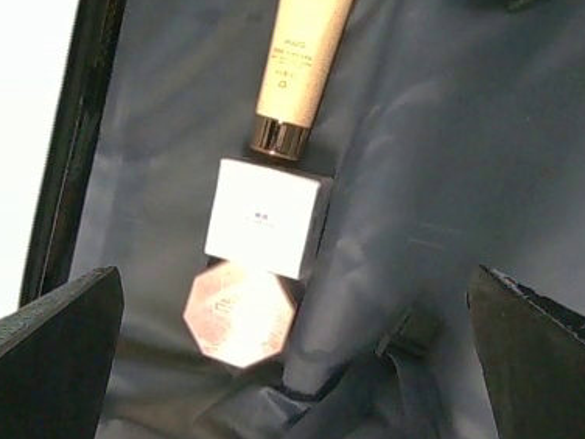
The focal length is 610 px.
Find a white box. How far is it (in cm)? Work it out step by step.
Pixel: (268, 215)
Edge pixels: (211, 208), (321, 231)
Apparent span = sqrt((321 - 211)**2 + (231 - 208)**2) = 112 px
True span ~ 6.4 cm
Distance from the camera = focal length * true span / apparent span = 610 * 6.4 / 112 = 34.9 cm
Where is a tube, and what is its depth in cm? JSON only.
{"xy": [316, 33], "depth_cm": 35.3}
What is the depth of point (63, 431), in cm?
11.2
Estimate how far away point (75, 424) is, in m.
0.118
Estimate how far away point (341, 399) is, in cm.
33.8
